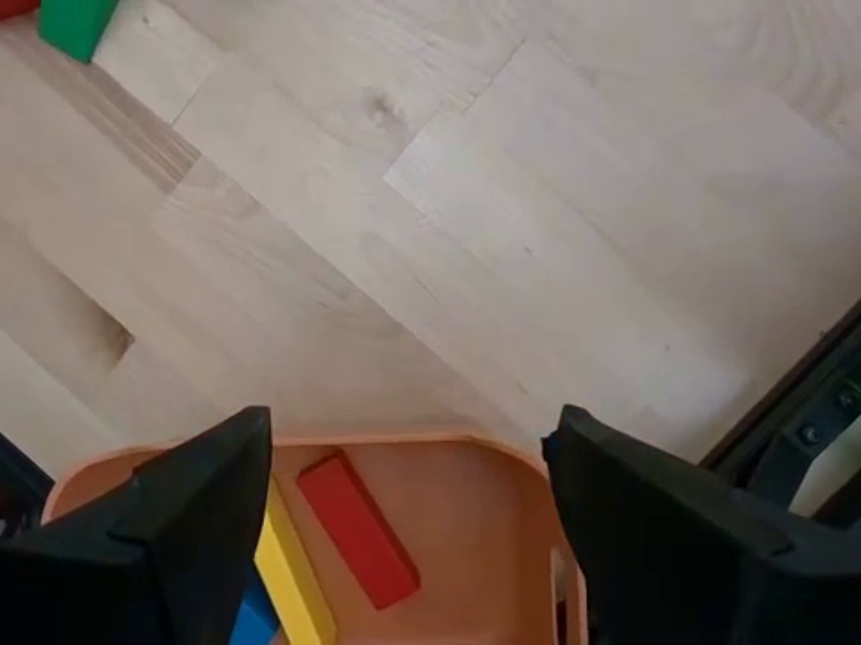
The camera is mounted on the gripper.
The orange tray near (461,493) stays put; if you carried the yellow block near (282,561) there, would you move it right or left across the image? Right
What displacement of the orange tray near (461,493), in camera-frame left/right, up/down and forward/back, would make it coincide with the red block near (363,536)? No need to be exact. 49 mm left, 19 mm down, 7 mm back
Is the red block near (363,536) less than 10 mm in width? No
